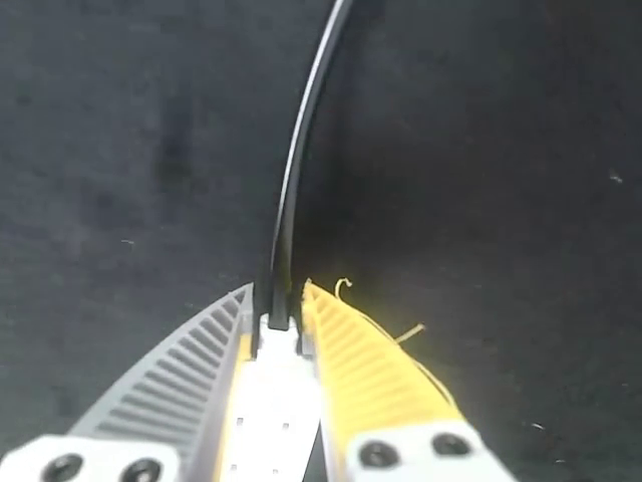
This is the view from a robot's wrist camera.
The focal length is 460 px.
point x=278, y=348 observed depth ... 12.5 cm
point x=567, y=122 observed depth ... 11.1 cm
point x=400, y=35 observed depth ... 9.8 cm
